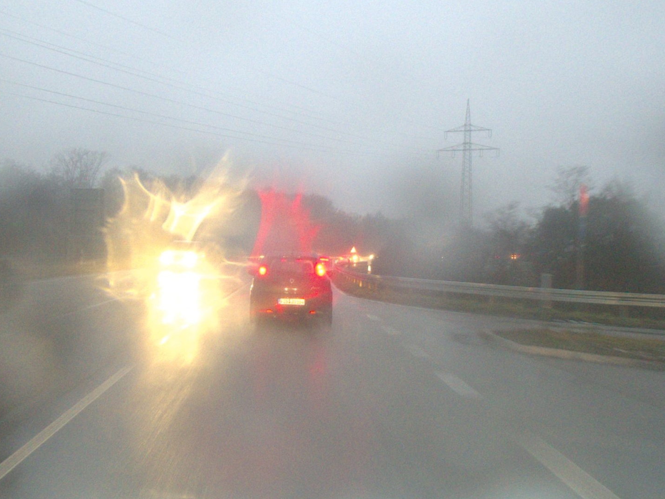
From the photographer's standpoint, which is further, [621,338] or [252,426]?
[621,338]

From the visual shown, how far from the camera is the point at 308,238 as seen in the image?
13.9m

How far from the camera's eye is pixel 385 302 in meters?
26.0

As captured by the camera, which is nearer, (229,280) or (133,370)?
(133,370)

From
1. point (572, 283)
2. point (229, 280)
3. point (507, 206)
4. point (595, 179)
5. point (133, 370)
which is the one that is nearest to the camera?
point (133, 370)

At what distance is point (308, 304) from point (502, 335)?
11.6ft

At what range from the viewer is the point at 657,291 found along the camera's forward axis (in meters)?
19.0

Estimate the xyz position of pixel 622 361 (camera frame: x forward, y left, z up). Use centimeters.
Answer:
(1155, -439, -161)

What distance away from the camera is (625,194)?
29554mm

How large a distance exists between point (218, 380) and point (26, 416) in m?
2.42

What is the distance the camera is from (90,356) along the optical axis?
9.69 meters

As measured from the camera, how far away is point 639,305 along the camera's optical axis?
19.2m

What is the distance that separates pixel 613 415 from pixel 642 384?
2.16 metres

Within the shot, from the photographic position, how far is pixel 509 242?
26.9 meters

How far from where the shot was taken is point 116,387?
8.01 meters

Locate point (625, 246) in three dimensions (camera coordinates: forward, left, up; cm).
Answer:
(2910, -1116, 12)

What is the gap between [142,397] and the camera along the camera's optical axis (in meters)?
7.26

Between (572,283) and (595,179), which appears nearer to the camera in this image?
(595,179)

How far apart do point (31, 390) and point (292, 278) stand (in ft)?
22.8

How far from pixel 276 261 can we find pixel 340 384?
5441 mm

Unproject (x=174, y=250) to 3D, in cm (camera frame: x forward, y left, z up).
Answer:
(4665, 996, -5)

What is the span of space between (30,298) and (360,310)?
6.88 metres

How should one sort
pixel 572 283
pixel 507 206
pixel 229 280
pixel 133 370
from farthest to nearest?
1. pixel 507 206
2. pixel 572 283
3. pixel 229 280
4. pixel 133 370
